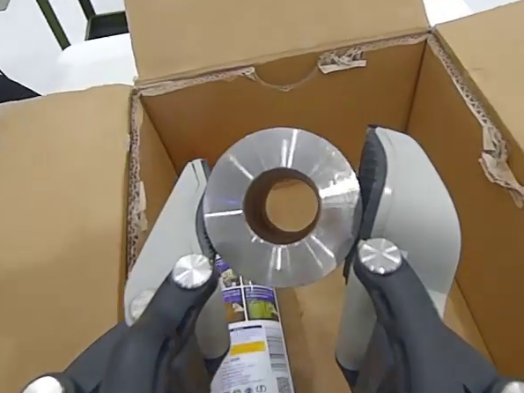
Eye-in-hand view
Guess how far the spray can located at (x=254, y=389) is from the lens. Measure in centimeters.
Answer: 26.1
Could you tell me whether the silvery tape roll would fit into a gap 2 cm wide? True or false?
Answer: False
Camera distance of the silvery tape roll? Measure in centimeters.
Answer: 10.6
